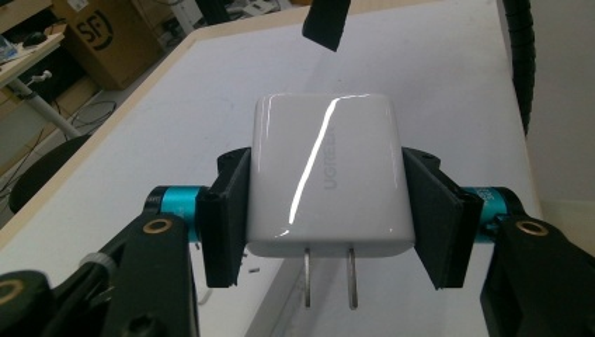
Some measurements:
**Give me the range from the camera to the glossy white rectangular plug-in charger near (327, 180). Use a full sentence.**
The camera sees the glossy white rectangular plug-in charger near (327, 180) at a depth of 90 mm.

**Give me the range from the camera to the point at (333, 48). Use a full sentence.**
The camera sees the point at (333, 48) at a depth of 184 mm.

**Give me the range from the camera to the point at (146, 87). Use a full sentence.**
The camera sees the point at (146, 87) at a depth of 522 mm.

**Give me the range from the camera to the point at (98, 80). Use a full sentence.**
The camera sees the point at (98, 80) at a depth of 2267 mm.

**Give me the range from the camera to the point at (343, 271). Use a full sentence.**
The camera sees the point at (343, 271) at a depth of 210 mm.

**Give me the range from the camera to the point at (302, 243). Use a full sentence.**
The camera sees the point at (302, 243) at a depth of 84 mm.

